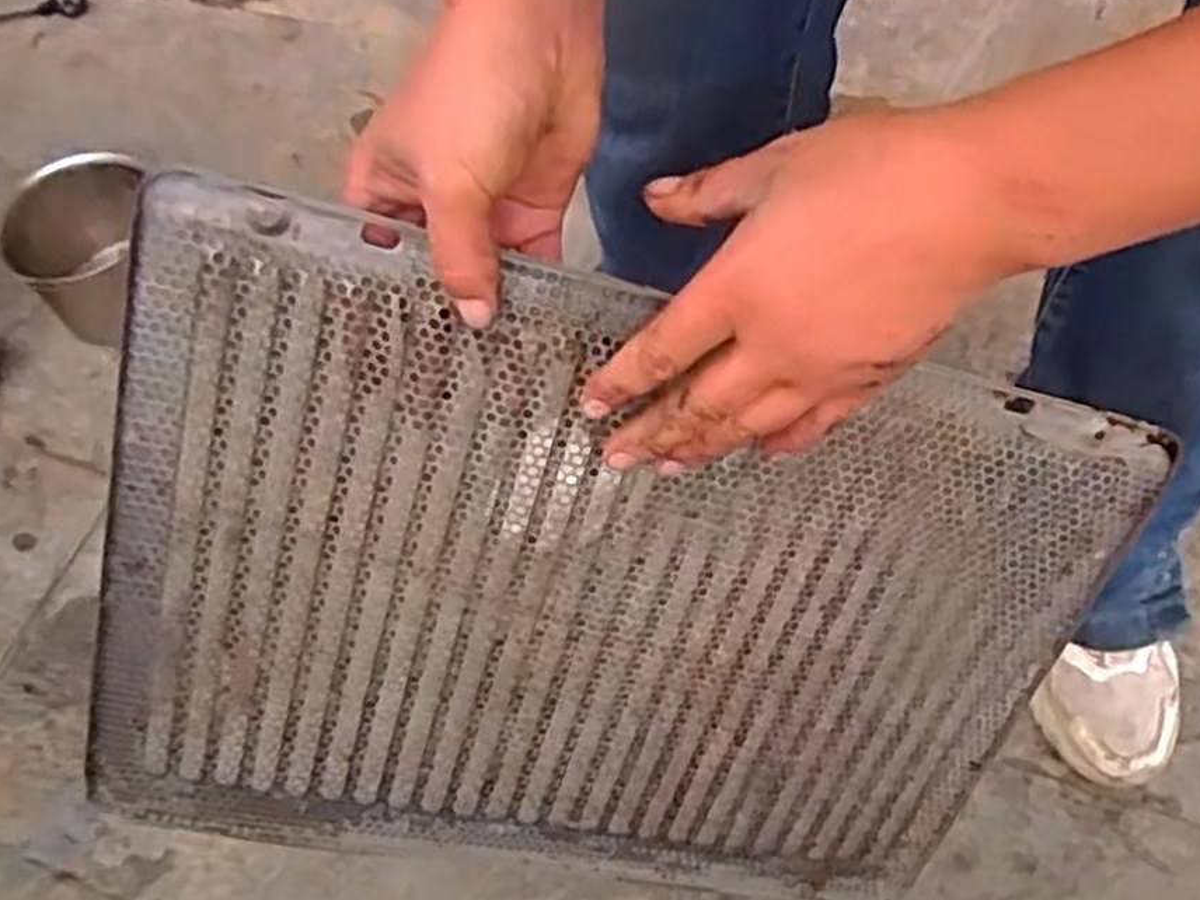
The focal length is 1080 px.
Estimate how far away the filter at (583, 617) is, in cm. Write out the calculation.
Edges: (132, 223), (1156, 496)
Physical size: about 45.1 cm
Apparent size = sqrt((1156 - 132)^2 + (496 - 223)^2) = 1060 px
Distance from the camera = focal length * physical size / apparent size = 1080 * 45.1 / 1060 = 46.0 cm
